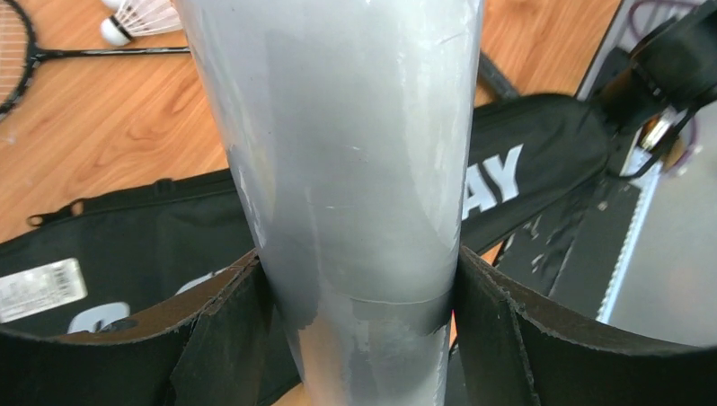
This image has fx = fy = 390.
deeper of point (30, 37) and point (351, 177):
point (30, 37)
point (73, 325) range from camera:
13 in
depth to point (561, 257):
16 in
